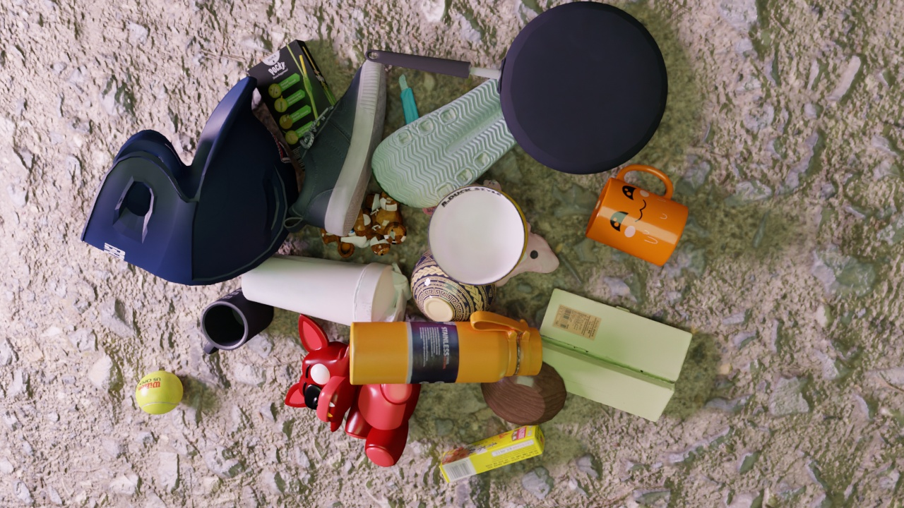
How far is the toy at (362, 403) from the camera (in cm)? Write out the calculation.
Opposite edges: (297, 325), (418, 400)
True size parallel to the image plane ≈ 19.4 cm
Apparent size = √((418 − 297)² + (400 − 325)²) = 142 px
Focal length ≈ 650 px
Distance from the camera = focal length × true size / apparent size = 650 × 19.4 / 142 = 88.8 cm
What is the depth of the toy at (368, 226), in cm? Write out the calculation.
Opposite edges: (337, 250), (398, 203)
True size parallel to the image plane ≈ 10.2 cm
Apparent size = √((398 − 337)² + (250 − 203)²) = 77 px
Distance from the camera = focal length × true size / apparent size = 650 × 10.2 / 77 = 86.1 cm
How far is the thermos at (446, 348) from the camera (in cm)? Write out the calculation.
Opposite edges: (349, 349), (542, 346)
True size parallel to the image plane ≈ 23.5 cm
Apparent size = √((542 − 349)² + (349 − 346)²) = 193 px
Distance from the camera = focal length × true size / apparent size = 650 × 23.5 / 193 = 79.1 cm
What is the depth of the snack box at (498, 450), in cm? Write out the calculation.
Opposite edges: (439, 469), (543, 436)
True size parallel to the image plane ≈ 15.2 cm
Apparent size = √((543 − 439)² + (469 − 436)²) = 109 px
Distance from the camera = focal length × true size / apparent size = 650 × 15.2 / 109 = 90.6 cm
